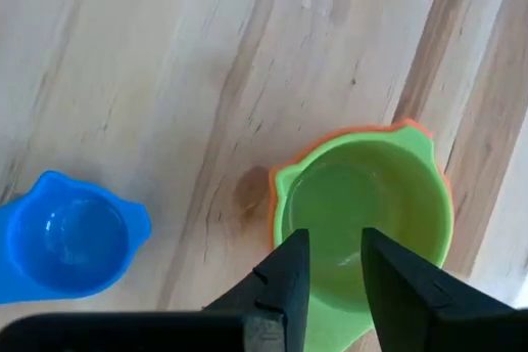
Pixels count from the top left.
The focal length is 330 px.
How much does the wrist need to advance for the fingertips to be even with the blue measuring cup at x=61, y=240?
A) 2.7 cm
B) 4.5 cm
B) 4.5 cm
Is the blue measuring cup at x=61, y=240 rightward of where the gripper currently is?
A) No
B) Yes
A) No
